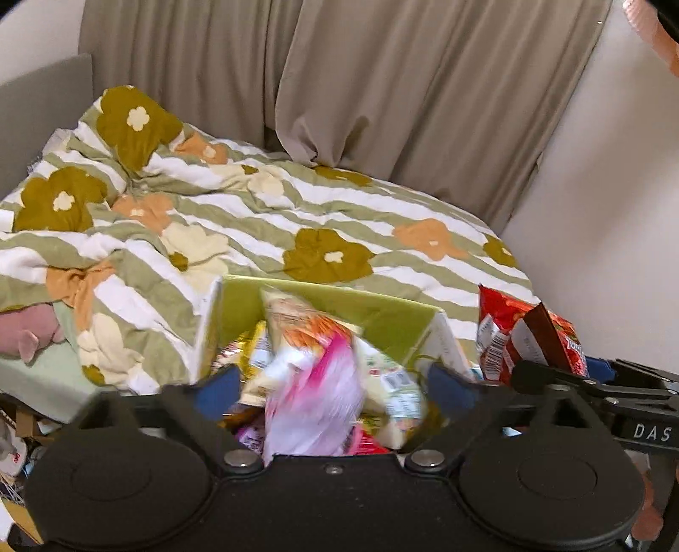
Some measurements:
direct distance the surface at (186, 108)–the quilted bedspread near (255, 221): 76.1 cm
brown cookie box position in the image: No brown cookie box in view
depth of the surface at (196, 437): 6.6 cm
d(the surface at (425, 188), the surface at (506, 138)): 48.4 cm
